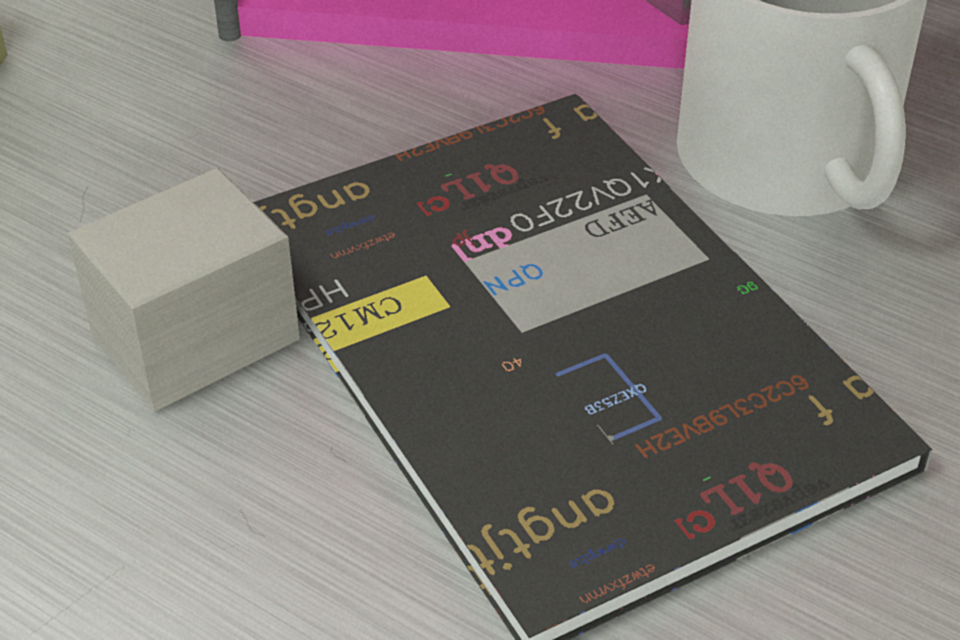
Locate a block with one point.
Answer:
(186,287)

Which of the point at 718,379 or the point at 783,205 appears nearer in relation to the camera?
the point at 718,379

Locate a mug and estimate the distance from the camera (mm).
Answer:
(797, 101), 581 mm

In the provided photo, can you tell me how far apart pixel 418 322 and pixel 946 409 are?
18.3 cm

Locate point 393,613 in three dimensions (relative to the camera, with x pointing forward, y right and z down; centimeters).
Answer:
(48.5, -2.6, 8.9)

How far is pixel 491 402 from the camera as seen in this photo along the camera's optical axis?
1.746 ft

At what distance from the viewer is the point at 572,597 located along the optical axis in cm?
47.6

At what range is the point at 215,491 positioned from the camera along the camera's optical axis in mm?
520

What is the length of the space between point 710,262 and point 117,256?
21.0 cm

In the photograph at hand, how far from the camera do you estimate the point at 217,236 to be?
21.00 inches

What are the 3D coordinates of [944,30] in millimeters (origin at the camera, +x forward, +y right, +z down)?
(708, 205, -128)

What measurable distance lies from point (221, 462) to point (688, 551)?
0.156 m

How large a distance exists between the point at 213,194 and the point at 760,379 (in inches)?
7.71

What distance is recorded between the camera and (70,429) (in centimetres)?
53.9

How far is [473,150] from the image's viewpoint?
62.9cm

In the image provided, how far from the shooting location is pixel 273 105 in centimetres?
66.9

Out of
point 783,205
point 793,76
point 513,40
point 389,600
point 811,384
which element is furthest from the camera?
point 513,40

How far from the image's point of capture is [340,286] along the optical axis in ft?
1.880
